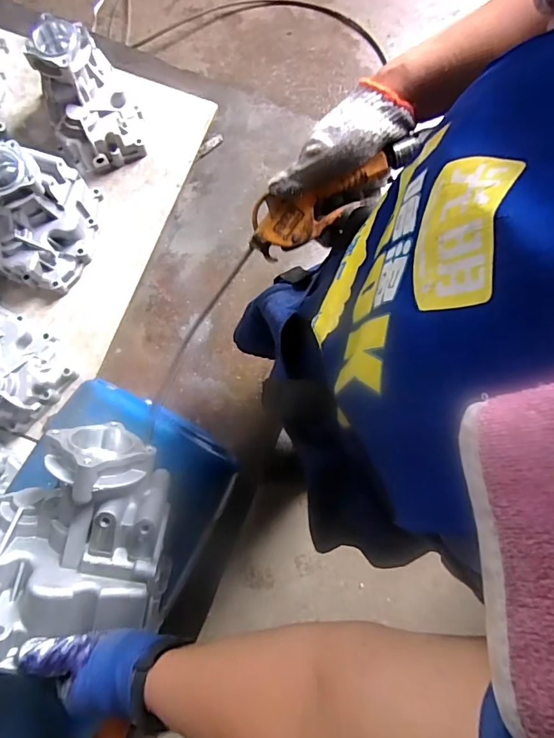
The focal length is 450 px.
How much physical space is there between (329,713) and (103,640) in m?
0.259

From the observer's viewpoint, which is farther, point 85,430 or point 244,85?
point 244,85

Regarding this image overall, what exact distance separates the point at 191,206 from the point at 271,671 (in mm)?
847

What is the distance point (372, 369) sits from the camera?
0.217 m

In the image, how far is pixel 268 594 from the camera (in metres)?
1.236

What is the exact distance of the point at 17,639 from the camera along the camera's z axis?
0.432 m

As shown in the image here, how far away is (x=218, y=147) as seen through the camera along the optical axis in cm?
94.4

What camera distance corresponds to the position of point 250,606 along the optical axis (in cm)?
122.1

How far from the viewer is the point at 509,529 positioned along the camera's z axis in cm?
13.0

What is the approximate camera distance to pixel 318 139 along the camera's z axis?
1.208ft

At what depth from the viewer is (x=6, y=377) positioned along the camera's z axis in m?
0.738

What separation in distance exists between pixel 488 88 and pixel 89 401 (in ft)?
1.920

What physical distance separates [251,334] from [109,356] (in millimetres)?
364

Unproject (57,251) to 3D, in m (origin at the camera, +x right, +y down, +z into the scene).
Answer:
(-0.422, -0.228, 0.832)

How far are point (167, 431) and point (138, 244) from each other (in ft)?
1.496

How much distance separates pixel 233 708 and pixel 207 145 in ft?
3.139

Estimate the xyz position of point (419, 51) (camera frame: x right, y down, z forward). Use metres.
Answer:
(0.111, -0.253, 0.352)

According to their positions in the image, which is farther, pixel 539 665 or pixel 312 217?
pixel 312 217

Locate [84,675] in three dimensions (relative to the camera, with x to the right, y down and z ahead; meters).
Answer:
(-0.175, 0.273, 0.411)

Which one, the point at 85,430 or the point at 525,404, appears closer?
the point at 525,404

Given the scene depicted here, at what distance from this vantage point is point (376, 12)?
152.9 centimetres

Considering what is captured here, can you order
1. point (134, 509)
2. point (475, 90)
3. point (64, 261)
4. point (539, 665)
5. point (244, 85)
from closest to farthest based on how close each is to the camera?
point (539, 665) < point (475, 90) < point (134, 509) < point (64, 261) < point (244, 85)

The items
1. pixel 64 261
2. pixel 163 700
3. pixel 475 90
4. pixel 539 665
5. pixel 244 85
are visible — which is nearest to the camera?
pixel 539 665
